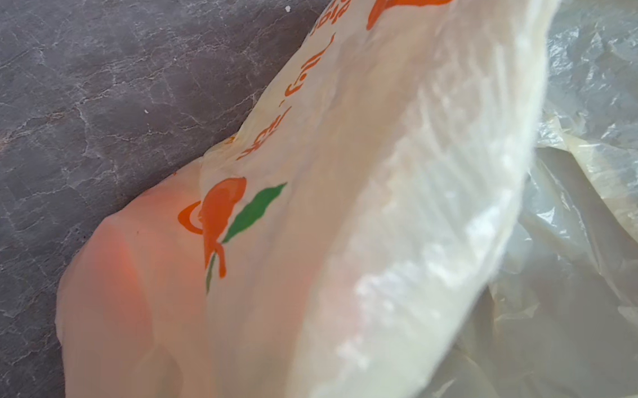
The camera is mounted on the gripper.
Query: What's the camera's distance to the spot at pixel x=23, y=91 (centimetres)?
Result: I'd estimate 25.7 cm.
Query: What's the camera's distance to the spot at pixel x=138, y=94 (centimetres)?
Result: I'd estimate 28.4 cm.
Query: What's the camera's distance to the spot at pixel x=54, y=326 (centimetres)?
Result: I'd estimate 22.2 cm.
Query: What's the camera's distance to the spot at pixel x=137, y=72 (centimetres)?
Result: I'd estimate 28.9 cm.
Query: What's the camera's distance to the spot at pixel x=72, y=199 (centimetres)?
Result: I'd estimate 24.6 cm.
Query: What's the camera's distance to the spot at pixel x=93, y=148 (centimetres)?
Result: I'd estimate 26.1 cm.
